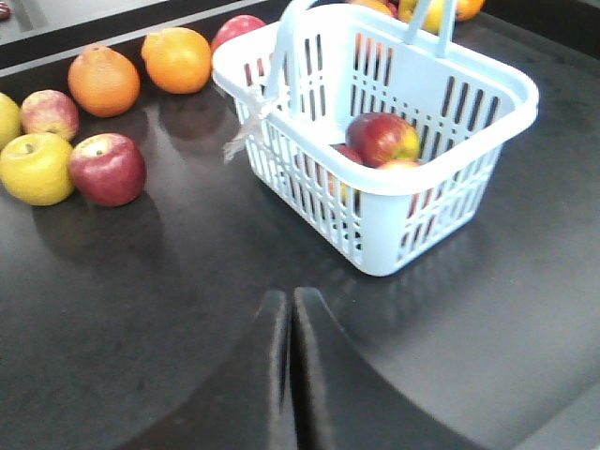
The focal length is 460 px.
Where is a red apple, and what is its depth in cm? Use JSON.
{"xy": [382, 136], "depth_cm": 48.1}
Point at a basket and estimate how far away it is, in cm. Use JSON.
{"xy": [325, 72], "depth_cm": 56.4}
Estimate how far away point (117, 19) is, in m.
0.773
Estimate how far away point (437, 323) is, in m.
0.405
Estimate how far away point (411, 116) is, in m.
0.511
